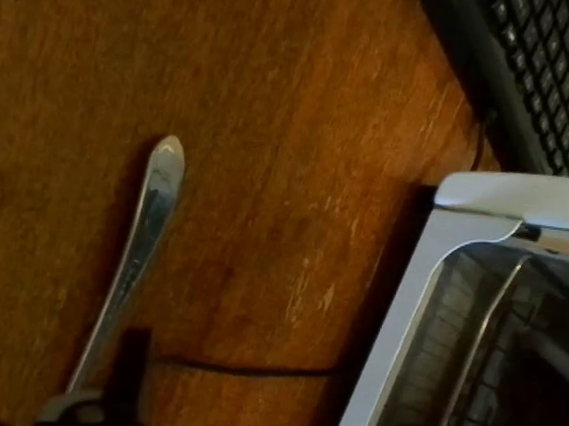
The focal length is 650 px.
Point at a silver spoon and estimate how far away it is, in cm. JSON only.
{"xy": [167, 158], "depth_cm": 25.8}
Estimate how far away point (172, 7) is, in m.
0.250
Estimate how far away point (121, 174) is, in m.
0.254
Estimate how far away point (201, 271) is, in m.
0.293
